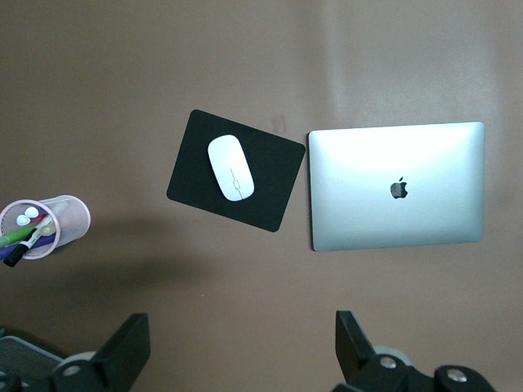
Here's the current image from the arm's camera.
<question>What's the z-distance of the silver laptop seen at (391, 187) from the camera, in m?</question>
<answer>The silver laptop seen at (391, 187) sits about 0.55 metres away.</answer>
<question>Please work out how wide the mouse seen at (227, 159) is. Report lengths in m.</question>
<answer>0.06 metres, roughly.</answer>
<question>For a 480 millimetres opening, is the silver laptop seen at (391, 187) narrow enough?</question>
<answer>Yes.</answer>
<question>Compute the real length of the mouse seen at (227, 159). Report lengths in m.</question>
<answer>I'd say 0.11 metres.</answer>
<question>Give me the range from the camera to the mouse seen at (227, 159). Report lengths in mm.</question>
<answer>That's 525 millimetres.</answer>
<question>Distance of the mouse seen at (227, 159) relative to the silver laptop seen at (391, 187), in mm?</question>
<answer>Straight line: 284 millimetres.</answer>
